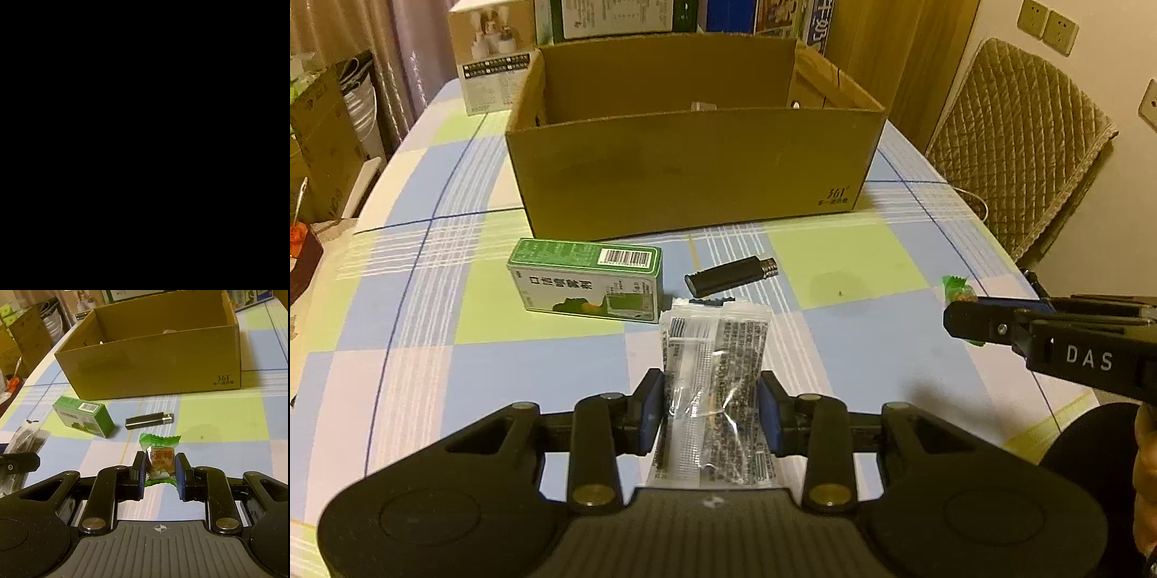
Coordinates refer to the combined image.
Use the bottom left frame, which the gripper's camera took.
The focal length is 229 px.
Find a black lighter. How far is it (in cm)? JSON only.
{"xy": [149, 420], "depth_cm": 38.2}
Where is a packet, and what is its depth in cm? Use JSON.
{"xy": [25, 439], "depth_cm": 19.3}
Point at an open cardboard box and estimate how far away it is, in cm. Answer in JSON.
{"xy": [161, 357], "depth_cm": 37.1}
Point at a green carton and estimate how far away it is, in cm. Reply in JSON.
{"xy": [83, 416], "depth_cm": 36.7}
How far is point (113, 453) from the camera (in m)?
0.357
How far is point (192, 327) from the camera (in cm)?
54.4
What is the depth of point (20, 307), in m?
1.298
